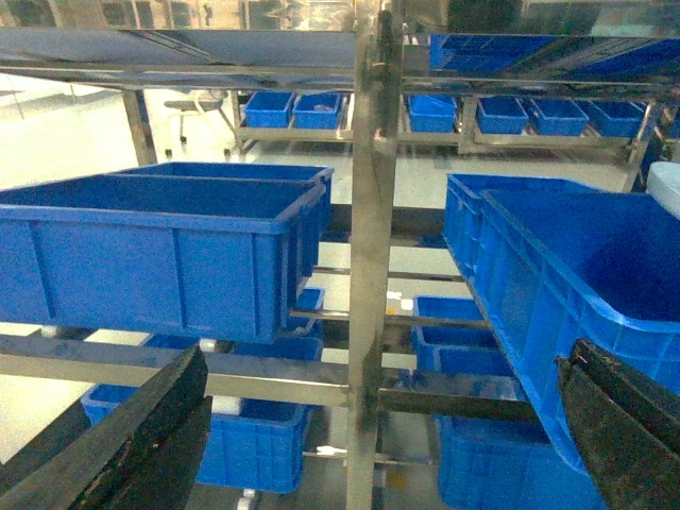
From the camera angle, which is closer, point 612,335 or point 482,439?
point 612,335

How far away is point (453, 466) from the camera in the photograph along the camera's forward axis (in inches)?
29.53

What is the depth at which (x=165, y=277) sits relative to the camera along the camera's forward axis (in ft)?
1.77

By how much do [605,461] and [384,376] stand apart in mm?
448

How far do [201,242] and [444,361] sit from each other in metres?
0.68

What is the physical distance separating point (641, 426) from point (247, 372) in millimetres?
493

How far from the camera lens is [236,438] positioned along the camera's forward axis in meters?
0.78

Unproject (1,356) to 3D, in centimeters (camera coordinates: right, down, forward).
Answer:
(-44.8, 11.9, 54.9)

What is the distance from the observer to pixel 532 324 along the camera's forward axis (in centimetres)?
47.6

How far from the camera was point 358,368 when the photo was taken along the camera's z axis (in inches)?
19.40

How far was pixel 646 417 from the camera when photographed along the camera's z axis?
77mm

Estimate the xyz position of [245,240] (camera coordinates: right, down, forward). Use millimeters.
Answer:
(-124, -28, 511)

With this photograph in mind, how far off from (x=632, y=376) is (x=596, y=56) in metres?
0.52

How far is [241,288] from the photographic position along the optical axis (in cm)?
53.6

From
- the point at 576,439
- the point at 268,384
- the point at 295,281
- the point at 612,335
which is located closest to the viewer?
the point at 576,439

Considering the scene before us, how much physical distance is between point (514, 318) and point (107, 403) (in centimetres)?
71.7

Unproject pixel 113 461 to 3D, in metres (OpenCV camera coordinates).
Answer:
(-0.037, 0.031, 0.066)

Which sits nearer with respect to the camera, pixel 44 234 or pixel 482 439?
pixel 44 234

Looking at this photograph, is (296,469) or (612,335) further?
(296,469)

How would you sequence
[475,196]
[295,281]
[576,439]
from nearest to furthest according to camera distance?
[576,439] → [295,281] → [475,196]

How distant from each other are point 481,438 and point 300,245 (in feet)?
1.46

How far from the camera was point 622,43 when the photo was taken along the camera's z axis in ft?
1.30

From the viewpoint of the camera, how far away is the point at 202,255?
1.721 feet
